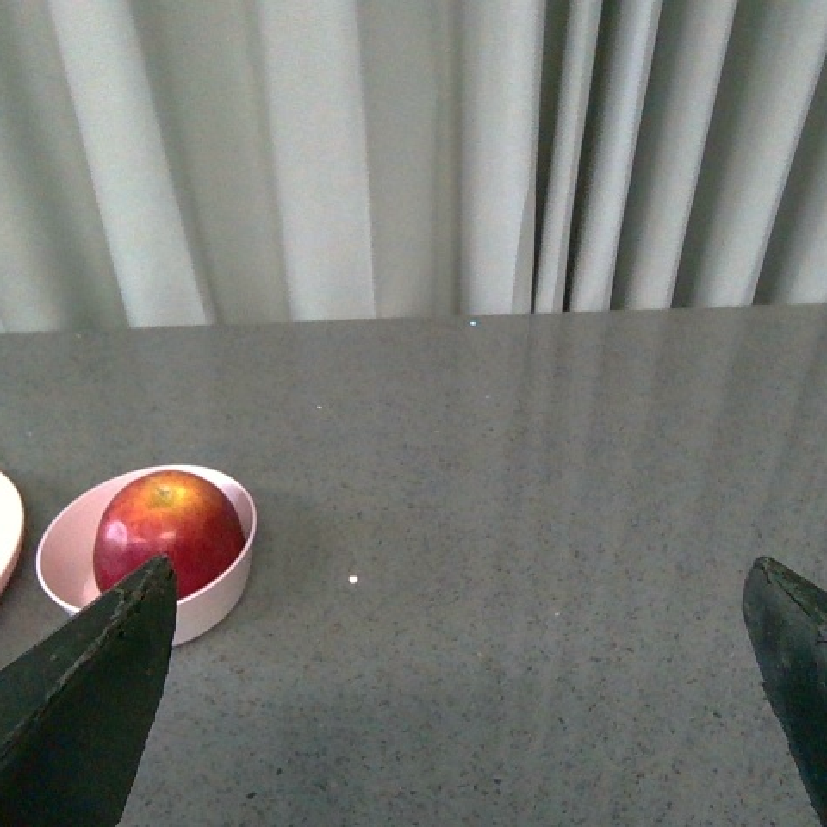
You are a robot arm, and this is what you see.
fingertips nearer the apple or the bowl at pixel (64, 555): The apple.
